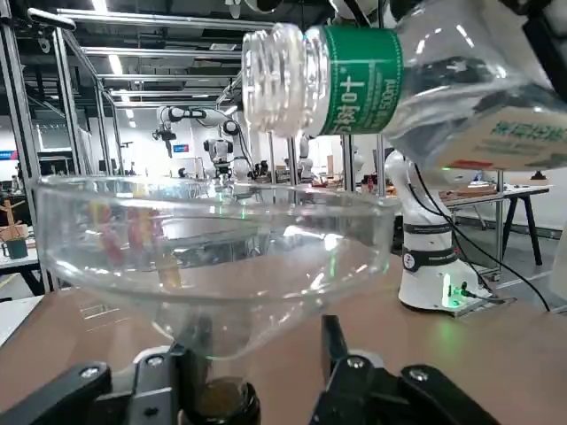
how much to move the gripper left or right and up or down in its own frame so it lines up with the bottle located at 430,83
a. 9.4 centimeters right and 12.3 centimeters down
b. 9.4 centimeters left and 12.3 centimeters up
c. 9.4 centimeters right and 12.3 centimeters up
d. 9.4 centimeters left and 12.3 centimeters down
c. 9.4 centimeters right and 12.3 centimeters up

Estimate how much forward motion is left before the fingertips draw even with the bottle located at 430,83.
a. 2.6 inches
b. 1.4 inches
a. 2.6 inches

